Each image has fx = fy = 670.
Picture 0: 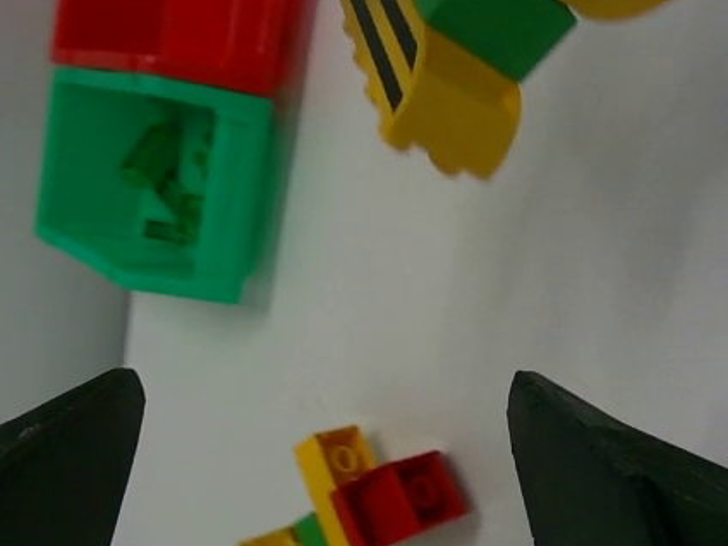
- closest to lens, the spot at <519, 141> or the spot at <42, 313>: spot at <519, 141>
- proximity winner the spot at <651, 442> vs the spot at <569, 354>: spot at <651, 442>
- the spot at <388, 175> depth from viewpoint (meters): 0.350
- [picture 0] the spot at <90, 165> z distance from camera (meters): 0.483
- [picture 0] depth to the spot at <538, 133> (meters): 0.291
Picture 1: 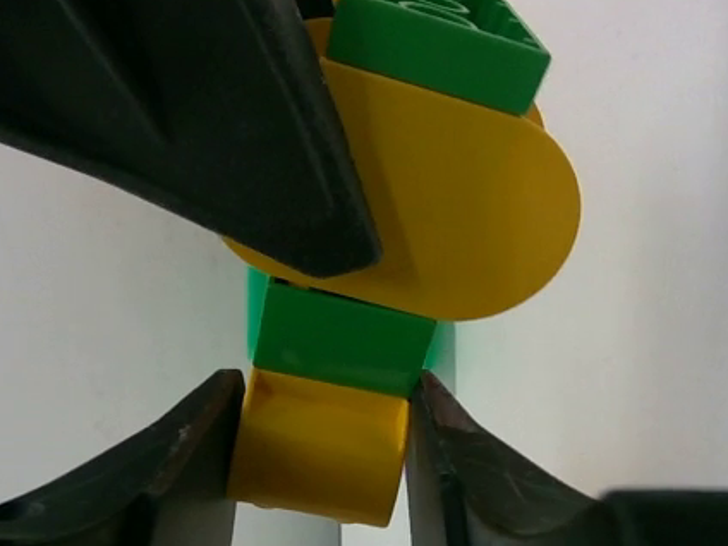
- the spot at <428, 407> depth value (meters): 0.117
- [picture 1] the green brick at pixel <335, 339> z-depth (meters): 0.125
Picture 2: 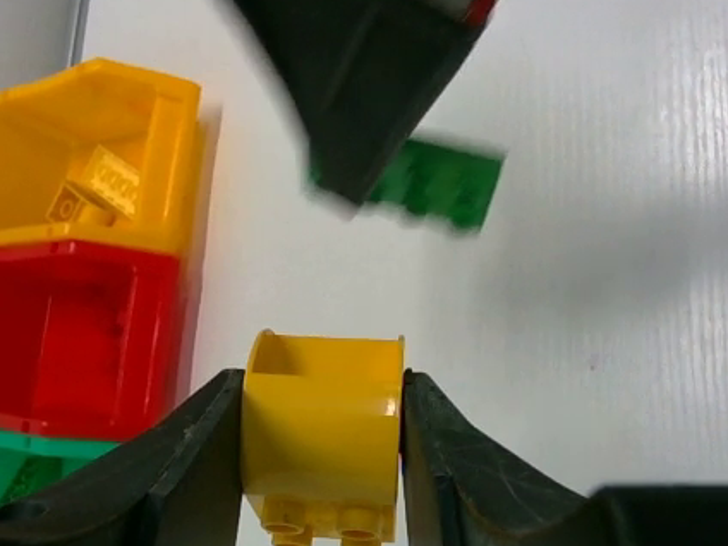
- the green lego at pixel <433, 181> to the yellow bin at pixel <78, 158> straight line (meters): 0.432
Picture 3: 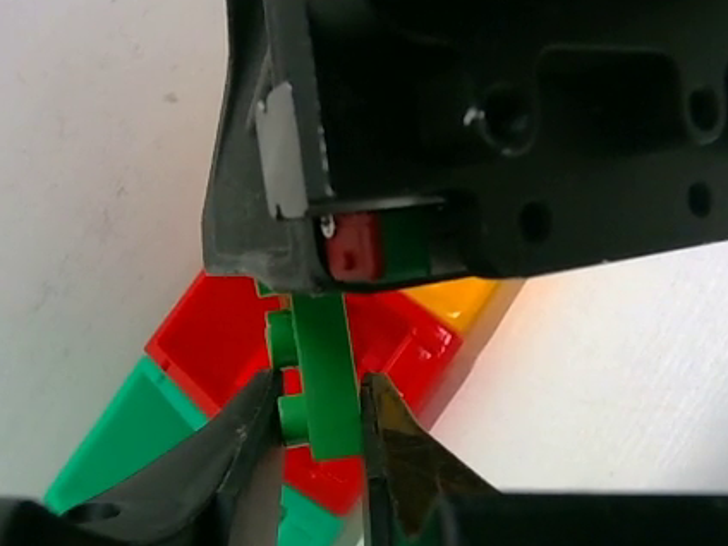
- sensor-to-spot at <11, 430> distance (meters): 0.491
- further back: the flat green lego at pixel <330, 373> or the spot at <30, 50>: spot at <30, 50>
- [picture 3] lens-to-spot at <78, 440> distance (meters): 0.525
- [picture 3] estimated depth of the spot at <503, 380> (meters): 0.378
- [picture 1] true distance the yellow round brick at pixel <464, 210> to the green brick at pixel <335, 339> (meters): 0.035
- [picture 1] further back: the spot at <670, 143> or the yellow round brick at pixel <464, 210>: spot at <670, 143>
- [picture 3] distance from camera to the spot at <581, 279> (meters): 0.382
